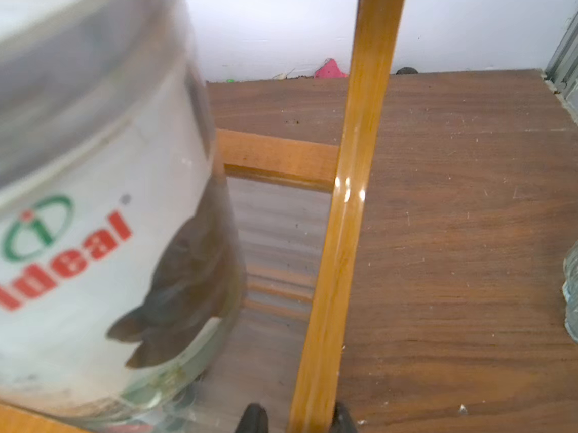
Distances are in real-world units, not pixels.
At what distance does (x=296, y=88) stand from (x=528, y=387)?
1.288 feet

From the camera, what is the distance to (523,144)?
39.1 centimetres

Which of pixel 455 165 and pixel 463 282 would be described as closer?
pixel 463 282

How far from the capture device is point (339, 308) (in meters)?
0.10

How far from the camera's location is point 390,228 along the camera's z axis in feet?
1.07

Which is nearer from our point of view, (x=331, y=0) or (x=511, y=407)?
(x=511, y=407)

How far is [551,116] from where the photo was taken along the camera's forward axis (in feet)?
1.37

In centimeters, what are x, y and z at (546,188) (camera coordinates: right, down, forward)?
(26.6, -2.6, 35.3)

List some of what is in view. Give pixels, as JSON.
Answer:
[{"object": "big tin", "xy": [10, 200]}]

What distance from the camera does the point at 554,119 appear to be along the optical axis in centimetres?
41.4

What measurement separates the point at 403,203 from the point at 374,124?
0.26 metres

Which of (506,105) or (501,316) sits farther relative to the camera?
(506,105)

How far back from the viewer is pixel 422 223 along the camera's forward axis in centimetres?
33.0

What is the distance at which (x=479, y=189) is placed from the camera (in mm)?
353

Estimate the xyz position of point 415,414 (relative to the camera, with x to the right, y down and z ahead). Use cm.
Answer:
(8.9, 13.0, 23.4)

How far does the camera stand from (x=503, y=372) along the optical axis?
0.25 meters

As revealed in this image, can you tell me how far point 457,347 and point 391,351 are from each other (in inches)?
2.04

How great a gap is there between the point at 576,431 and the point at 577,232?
6.75 inches
